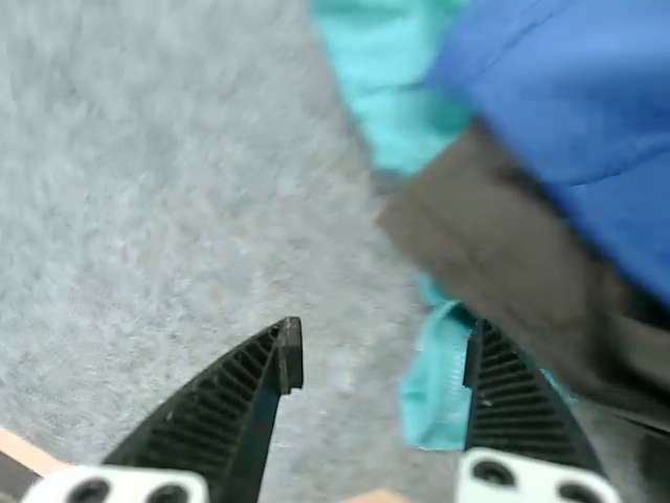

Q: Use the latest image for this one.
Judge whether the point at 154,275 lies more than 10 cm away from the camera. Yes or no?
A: Yes
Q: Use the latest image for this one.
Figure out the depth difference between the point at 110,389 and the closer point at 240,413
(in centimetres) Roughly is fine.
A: Approx. 15 cm
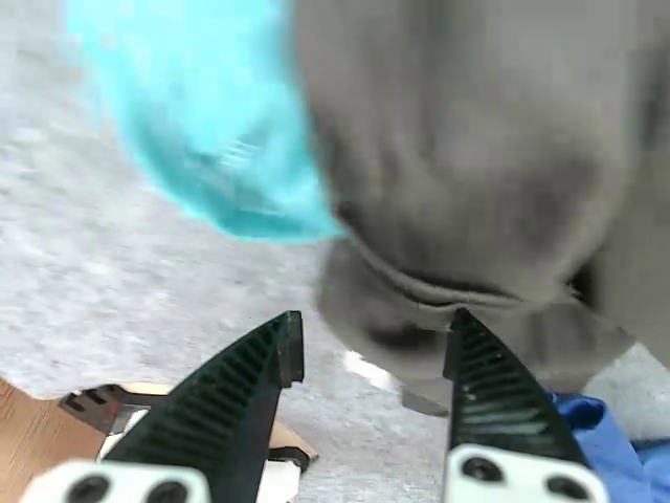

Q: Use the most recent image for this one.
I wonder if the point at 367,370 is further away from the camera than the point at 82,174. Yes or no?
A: Yes
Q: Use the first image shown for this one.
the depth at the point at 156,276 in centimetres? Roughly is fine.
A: Approx. 23 cm
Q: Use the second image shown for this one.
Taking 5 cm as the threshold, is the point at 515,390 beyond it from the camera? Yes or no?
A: Yes
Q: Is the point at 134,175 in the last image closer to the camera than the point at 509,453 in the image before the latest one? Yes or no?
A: No
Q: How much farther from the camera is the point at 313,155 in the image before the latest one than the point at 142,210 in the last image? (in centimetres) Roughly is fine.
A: 6 cm
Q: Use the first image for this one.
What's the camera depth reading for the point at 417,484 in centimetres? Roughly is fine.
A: Approx. 24 cm
